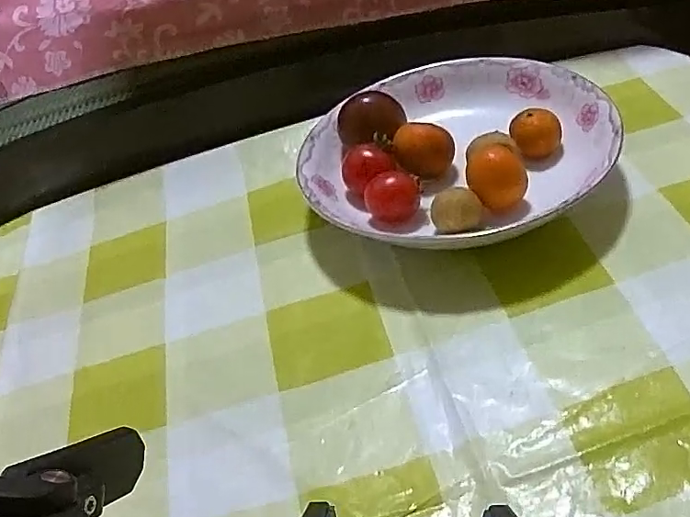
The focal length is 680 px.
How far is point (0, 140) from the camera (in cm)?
45.8
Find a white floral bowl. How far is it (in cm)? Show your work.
Location: (551, 95)
Opposite edges: (297, 183), (622, 125)
Span in the image = √((622 - 297)² + (183 - 125)²) = 330 px
Real span ≈ 18.3 cm
Depth = focal length × real span / span in the image = 680 × 18.3 / 330 = 37.7 cm
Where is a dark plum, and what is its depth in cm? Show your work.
Location: (370, 118)
Opposite edges: (336, 118), (405, 118)
Span in the image = 405 - 336 = 69 px
Real span ≈ 4.1 cm
Depth = focal length × real span / span in the image = 680 × 4.1 / 69 = 40.4 cm
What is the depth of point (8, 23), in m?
0.393
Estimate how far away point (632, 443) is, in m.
0.262
